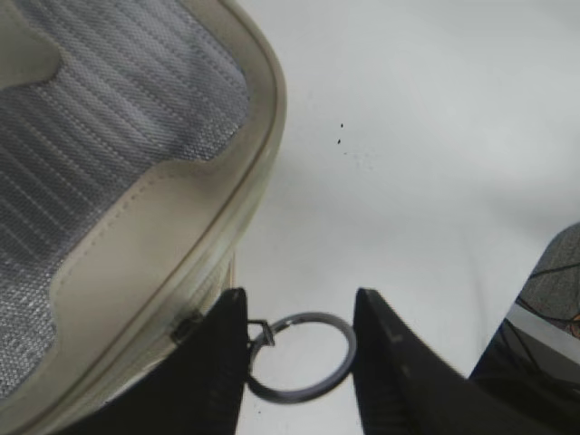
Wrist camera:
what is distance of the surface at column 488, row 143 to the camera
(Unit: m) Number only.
0.335
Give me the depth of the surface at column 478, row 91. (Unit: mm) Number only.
335
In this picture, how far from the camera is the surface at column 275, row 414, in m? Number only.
0.297
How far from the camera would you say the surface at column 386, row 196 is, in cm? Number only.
31.9
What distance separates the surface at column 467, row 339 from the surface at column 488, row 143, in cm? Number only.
14.5
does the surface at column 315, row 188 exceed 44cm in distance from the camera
no
